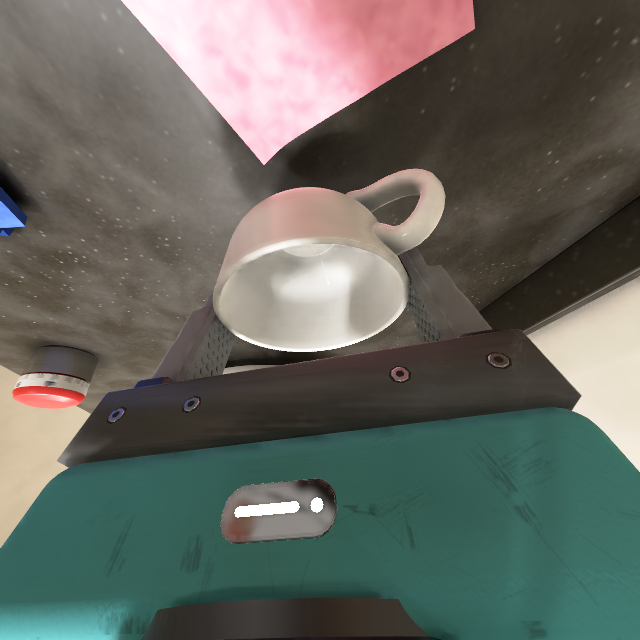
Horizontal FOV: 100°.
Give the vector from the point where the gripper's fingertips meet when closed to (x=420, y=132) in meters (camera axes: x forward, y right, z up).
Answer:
(0.000, 0.060, 0.082)

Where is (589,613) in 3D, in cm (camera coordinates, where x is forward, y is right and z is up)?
(3.0, 3.0, -3.3)

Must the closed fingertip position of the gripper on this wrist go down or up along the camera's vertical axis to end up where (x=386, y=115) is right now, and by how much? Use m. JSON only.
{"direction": "up", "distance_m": 0.085}

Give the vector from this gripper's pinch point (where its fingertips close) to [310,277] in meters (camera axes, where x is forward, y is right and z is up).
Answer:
(0.021, -0.003, 0.003)

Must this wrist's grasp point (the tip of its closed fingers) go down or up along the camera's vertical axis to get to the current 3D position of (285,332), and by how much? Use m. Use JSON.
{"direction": "down", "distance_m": 0.032}

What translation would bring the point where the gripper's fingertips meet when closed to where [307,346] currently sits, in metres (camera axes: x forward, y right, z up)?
(0.009, -0.004, -0.040)

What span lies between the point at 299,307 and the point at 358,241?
0.085 metres

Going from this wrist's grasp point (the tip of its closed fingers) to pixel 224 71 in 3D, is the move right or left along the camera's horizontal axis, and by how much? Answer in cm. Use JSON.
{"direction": "left", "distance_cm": 4.0}

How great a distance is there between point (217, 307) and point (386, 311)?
0.272ft

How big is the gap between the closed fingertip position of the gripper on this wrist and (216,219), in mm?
91

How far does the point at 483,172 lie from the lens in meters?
0.175

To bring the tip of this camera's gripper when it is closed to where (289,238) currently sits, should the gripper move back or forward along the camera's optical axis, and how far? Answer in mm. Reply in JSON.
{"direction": "back", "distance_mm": 63}

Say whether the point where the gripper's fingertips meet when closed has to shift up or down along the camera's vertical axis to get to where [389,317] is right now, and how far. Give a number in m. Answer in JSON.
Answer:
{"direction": "down", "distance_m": 0.023}

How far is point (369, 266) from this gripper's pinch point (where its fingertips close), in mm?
32

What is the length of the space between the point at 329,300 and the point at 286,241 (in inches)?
3.38

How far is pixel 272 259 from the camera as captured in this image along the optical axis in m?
0.161

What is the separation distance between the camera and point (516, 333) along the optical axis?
62mm

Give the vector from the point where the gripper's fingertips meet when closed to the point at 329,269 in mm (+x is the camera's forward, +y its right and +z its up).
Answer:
(19, 9, 8)

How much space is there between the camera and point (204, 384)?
7.0cm

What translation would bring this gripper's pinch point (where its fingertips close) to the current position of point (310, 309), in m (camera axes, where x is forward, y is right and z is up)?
(0.019, -0.003, -0.018)
